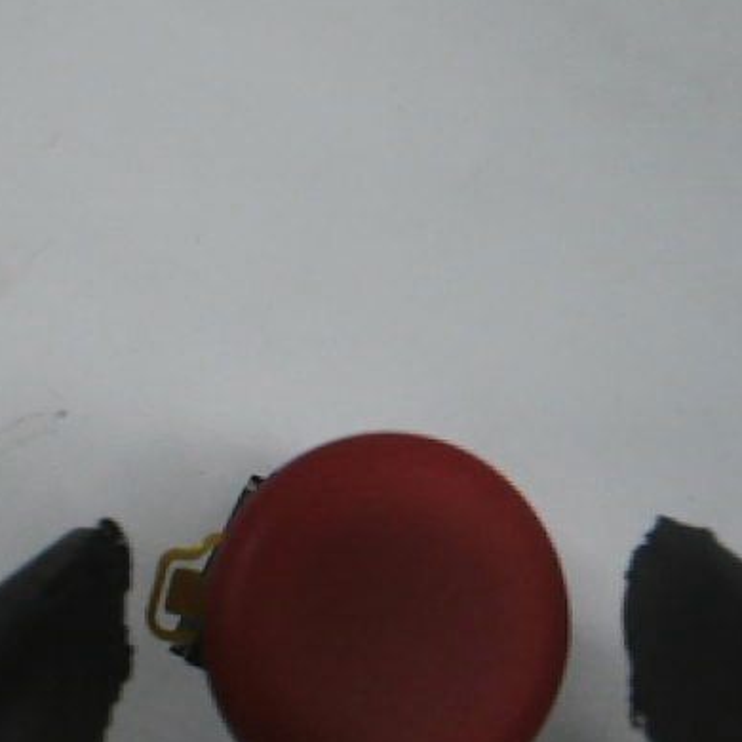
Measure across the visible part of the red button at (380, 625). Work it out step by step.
True size ≈ 3.8 cm
Opposite edges: (206, 625), (567, 625)
Apparent size = 567 - 206 = 361 px
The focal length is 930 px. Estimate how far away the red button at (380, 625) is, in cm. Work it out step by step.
Distance from the camera = focal length · true size / apparent size = 930 · 3.8 / 361 = 9.8 cm
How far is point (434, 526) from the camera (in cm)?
9.9
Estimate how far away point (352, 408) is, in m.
0.180
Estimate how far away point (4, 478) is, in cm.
16.6
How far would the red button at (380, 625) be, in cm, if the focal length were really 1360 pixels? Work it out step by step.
Distance from the camera = focal length · true size / apparent size = 1360 · 3.8 / 361 = 14.3 cm
